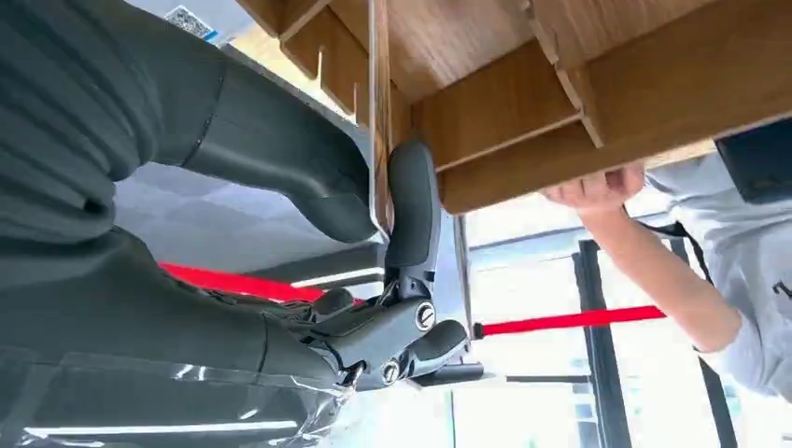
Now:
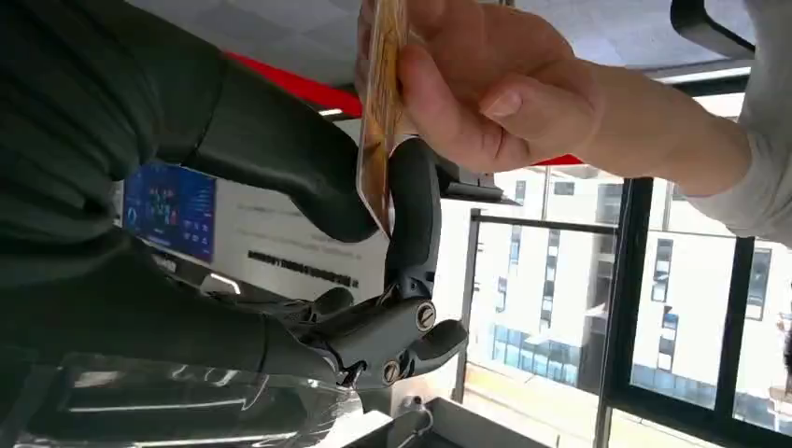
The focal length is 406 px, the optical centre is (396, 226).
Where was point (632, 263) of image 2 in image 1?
[614, 412]
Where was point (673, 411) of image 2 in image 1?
out of view
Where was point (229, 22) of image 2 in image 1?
[199, 215]
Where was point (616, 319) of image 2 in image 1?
out of view
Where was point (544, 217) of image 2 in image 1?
[516, 371]
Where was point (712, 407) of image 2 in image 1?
out of view
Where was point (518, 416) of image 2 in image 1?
out of view
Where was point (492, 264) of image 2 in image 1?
[474, 430]
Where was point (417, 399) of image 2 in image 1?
out of view
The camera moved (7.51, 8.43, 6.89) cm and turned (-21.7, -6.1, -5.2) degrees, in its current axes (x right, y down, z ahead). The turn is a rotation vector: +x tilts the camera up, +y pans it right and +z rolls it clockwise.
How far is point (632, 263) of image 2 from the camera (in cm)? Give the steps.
Match in image 1: (614, 412)
Lens distortion: small
With the camera's turn undone = (614, 412) rotated by (21.7, 6.1, 5.2) degrees = (637, 272)
Disparity in y = 272 - 263 = 9 px, too small to triangulate
Estimated depth ≈ 283.0 cm
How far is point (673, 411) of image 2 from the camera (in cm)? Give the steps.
Match in image 1: out of view, so can't triangulate
Estimated depth ≈ 264.9 cm
